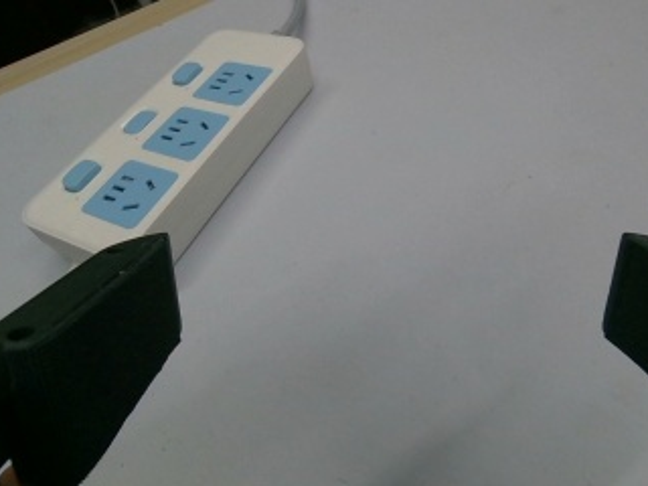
| est. length of the power strip | 16.6 cm |
| sensor-to-power strip distance | 20.0 cm |
